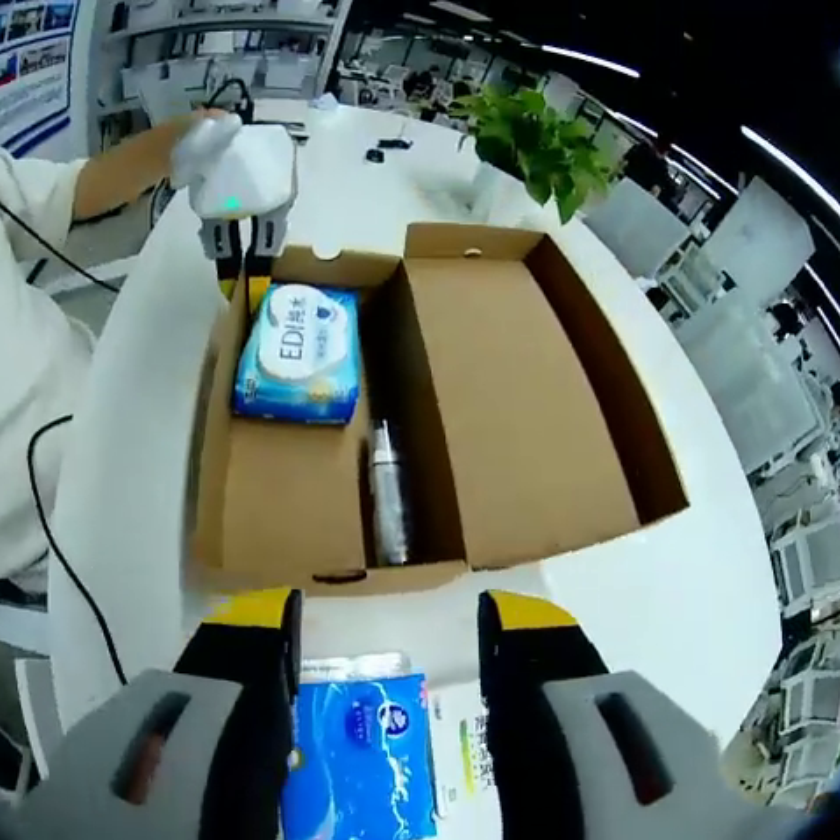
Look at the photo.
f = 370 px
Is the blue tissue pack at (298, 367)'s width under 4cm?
No.

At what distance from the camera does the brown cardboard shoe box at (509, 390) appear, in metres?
0.263m.

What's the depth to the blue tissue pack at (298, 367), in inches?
11.0in.

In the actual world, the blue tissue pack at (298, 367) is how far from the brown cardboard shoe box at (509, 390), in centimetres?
16.2cm.

